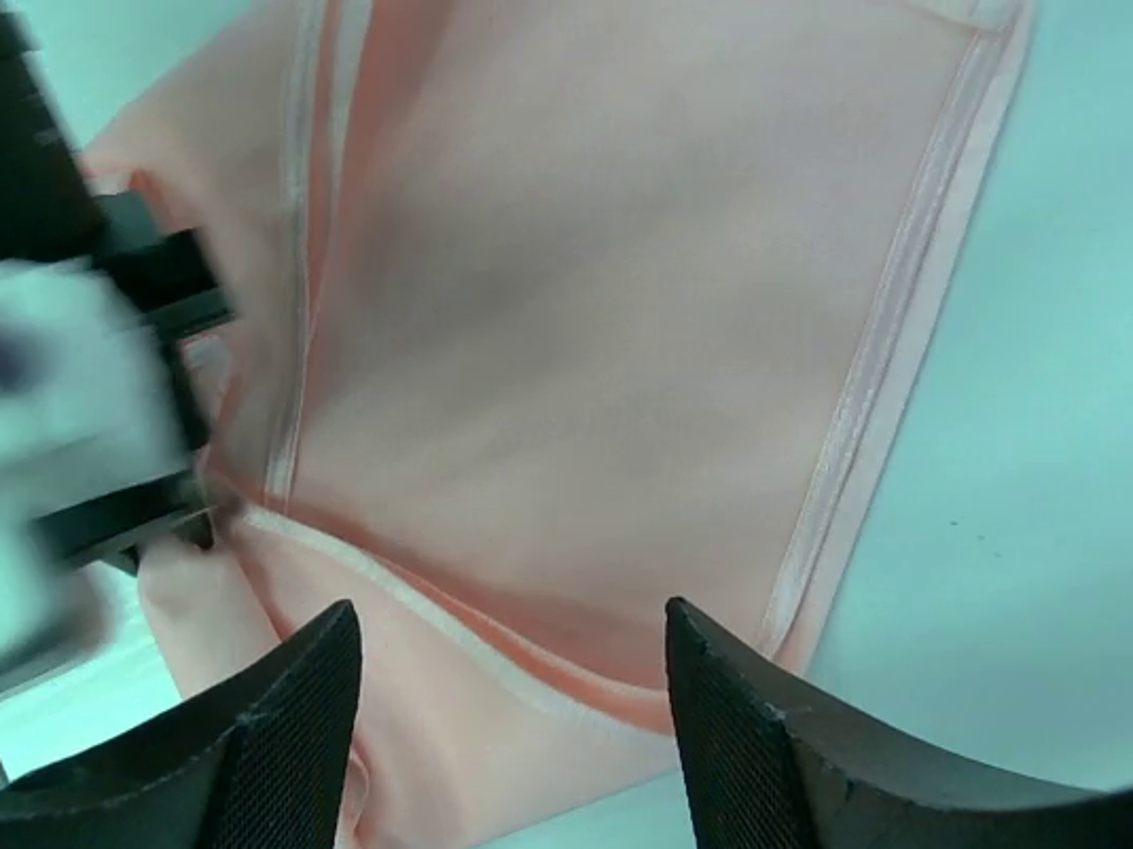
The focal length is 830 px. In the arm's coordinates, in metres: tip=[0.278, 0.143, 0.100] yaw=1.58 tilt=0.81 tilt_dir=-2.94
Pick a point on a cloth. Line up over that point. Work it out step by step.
Cloth: at (587, 276)
Where the gripper would land: (573, 559)
Error right in the image ≈ 0.004 m
Error up in the image ≈ 0.080 m
Image right, in the arm's axes = (cos(yaw), sin(yaw)) = (cos(1.58), sin(1.58)) = (-0.009, 1.000)
Image up, in the arm's axes = (-sin(yaw), cos(yaw)) = (-1.000, -0.009)
Move = error right * image right + error up * image up = 0.004 * (-0.009, 1.000) + 0.080 * (-1.000, -0.009) = (-0.080, 0.003) m
New position = tip + move = (0.278, 0.143) + (-0.080, 0.003) = (0.198, 0.146) m
Length of the move = sqrt((-0.080)^2 + 0.003^2) = 0.080 m
Lined up before moving (within 0.02 m)? 0.080 >= 0.02, so no
